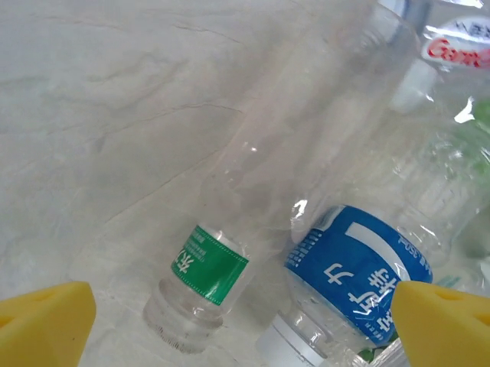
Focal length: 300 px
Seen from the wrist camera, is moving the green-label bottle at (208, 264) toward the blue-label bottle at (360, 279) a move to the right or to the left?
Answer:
Right.
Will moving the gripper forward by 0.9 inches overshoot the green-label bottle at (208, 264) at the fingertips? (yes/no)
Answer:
No.
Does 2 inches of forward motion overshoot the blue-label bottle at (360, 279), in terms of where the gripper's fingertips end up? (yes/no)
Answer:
Yes.
